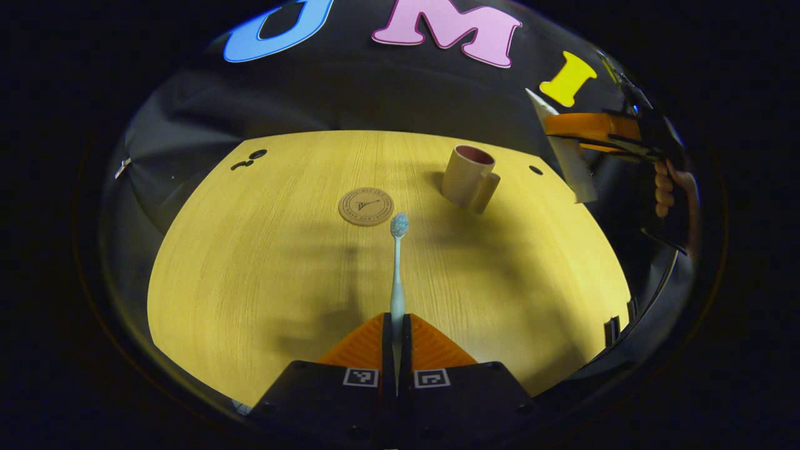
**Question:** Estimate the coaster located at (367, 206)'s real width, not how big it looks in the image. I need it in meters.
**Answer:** About 0.084 meters.

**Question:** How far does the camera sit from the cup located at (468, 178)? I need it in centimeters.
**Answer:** About 28.9 centimeters.

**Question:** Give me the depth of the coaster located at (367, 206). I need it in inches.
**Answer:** Depth: 11.8 inches.

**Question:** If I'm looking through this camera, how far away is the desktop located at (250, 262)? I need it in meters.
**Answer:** It's about 0.205 meters away.

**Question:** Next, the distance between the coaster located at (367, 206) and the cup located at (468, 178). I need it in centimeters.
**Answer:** Roughly 16.5 centimeters in a straight line.

